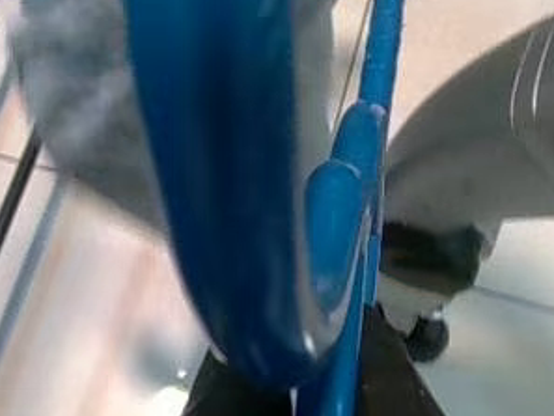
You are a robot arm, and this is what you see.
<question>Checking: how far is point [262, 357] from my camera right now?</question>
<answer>Approximately 2.6 inches.</answer>
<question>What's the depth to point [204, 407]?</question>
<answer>Approximately 2.7 inches.</answer>
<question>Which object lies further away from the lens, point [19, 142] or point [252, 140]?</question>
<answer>Point [19, 142].</answer>
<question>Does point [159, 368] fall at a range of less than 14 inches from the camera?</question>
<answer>No.</answer>
